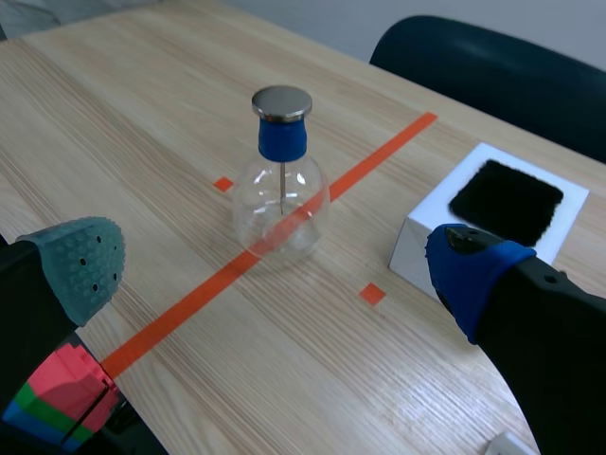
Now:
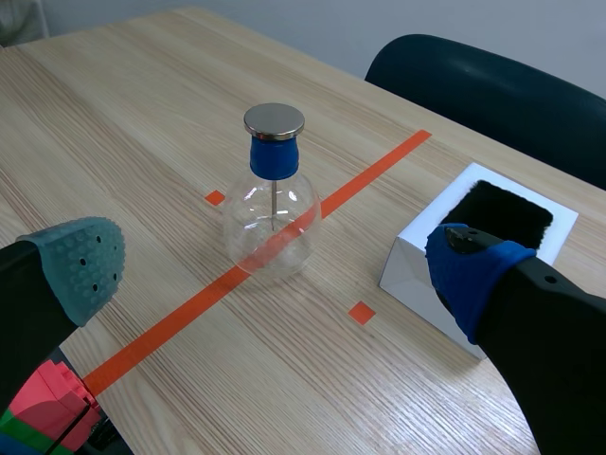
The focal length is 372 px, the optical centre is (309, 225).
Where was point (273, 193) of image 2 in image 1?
[281, 177]
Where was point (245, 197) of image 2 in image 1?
[254, 182]
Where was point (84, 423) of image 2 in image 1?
[103, 404]
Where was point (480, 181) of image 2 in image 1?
[489, 161]
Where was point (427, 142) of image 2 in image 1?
[433, 124]
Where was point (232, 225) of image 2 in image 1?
[241, 210]
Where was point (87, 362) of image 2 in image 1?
[103, 346]
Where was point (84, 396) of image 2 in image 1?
[103, 379]
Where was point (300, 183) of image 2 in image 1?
[308, 166]
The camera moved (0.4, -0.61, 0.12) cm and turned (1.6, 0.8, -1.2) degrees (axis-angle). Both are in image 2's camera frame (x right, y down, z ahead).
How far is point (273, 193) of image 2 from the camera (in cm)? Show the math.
Match in image 1: (281, 177)
Lens distortion: small
Without the rotation = (281, 177) rotated by (-1.6, -0.8, 1.2) degrees = (277, 187)
Shift in y = 187 - 193 = -6 px, too small to triangulate
Estimated depth: about 30.9 cm
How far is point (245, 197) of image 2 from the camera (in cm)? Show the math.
Match in image 1: (254, 182)
Lens distortion: small
Without the rotation = (254, 182) rotated by (-1.6, -0.8, 1.2) degrees = (250, 191)
Shift in y = 191 - 197 = -6 px, too small to triangulate
Estimated depth: about 31.7 cm
